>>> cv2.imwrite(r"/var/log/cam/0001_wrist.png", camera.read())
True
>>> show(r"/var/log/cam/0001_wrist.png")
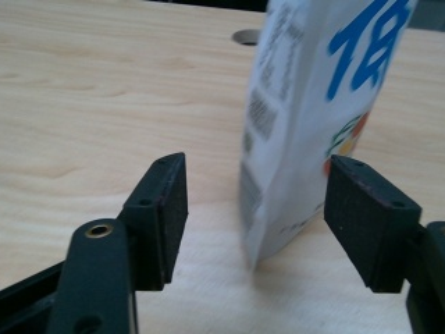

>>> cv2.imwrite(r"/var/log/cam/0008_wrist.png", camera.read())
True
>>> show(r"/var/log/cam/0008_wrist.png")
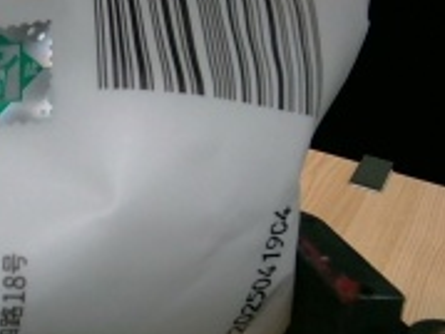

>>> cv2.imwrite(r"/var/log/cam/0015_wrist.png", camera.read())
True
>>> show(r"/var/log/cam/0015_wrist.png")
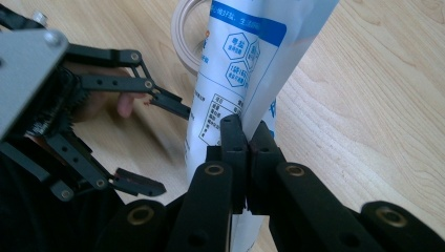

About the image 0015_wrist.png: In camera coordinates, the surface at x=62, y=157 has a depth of 15.8 centimeters.
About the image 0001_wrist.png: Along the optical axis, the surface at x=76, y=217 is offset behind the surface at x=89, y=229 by 11.6 centimeters.
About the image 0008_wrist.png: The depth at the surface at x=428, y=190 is 40.3 centimeters.
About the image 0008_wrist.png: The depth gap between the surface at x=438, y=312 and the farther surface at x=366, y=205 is 8.2 centimeters.
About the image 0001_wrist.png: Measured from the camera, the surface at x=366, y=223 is 7.9 centimeters away.
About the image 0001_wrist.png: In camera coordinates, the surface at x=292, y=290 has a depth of 15.3 centimeters.
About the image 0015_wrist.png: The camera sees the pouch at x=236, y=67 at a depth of 11.8 centimeters.
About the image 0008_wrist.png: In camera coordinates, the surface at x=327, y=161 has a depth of 42.3 centimeters.
